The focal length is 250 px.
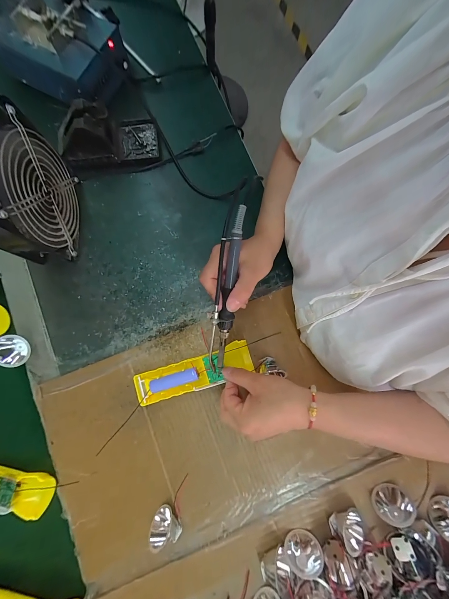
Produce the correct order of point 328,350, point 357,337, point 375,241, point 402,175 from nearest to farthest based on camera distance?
point 402,175 → point 375,241 → point 357,337 → point 328,350

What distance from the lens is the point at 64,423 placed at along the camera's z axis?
12.95 inches

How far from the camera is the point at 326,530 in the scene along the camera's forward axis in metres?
0.303

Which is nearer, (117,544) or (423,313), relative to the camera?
(423,313)

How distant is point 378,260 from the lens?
0.218 meters

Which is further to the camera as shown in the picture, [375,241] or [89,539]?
[89,539]

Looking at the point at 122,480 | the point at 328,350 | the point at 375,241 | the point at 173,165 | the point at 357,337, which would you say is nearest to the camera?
the point at 375,241

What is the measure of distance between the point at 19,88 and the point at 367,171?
1.578 feet

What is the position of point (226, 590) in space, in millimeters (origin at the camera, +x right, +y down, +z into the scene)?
(2, 356, 300)

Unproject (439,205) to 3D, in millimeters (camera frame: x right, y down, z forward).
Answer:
(153, -67, 175)

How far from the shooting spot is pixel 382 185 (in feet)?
0.652

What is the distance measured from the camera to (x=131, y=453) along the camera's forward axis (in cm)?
33.1

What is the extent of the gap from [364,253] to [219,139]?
0.299 metres

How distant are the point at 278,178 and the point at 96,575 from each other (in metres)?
0.561

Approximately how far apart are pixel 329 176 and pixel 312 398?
0.223 meters

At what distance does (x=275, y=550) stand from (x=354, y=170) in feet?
1.409

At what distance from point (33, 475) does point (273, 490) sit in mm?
310

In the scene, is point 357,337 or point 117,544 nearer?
point 357,337

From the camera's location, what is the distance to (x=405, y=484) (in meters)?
0.303

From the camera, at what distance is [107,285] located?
36.9cm

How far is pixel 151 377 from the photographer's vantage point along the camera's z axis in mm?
337

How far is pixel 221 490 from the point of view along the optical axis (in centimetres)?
32.7

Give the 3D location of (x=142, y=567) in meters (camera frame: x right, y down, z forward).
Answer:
(-0.102, 0.332, 0.304)
